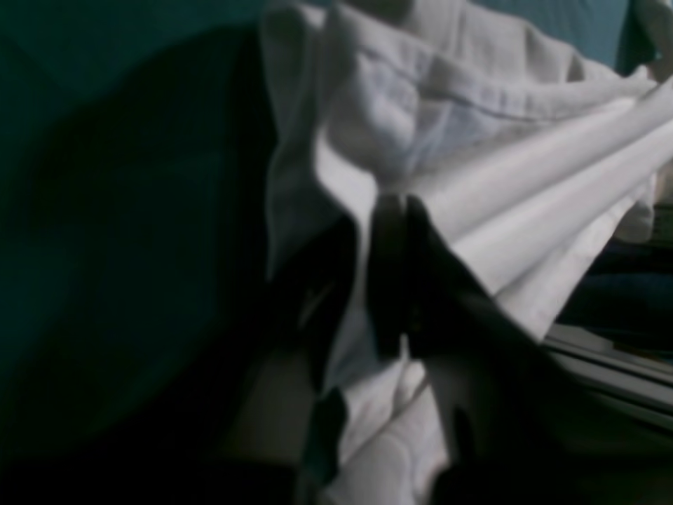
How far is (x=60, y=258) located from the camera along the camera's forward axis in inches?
3.19

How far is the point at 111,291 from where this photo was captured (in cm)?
8.8

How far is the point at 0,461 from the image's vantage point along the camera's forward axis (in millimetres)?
80

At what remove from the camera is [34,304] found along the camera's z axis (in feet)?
0.26

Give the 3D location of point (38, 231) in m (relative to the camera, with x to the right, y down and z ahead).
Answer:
(-0.055, -0.004, 0.078)

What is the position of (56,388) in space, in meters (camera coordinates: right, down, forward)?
(-0.057, 0.028, 0.084)

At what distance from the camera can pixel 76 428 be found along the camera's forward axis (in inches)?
3.46

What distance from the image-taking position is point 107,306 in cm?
8.8

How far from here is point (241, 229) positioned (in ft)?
0.34

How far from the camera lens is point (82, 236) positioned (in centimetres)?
8.3

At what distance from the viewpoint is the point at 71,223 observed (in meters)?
0.08
